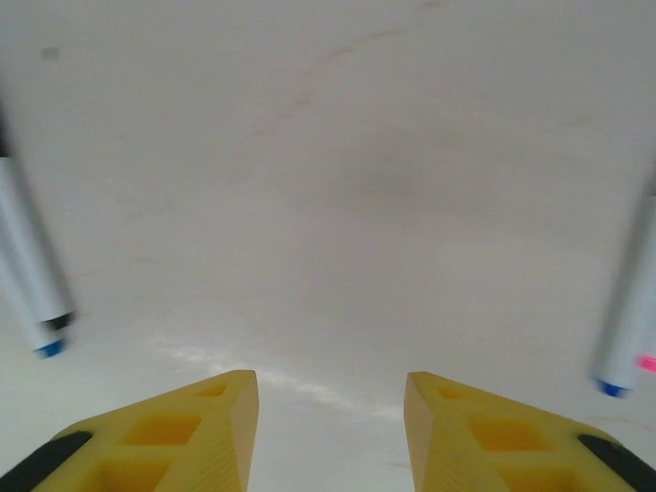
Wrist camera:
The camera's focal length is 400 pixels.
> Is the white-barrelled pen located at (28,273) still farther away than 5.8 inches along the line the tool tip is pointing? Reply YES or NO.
NO.
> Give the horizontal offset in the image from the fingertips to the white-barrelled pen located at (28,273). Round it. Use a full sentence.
The off-center distance of the white-barrelled pen located at (28,273) from the gripper centerline is 5 inches left.
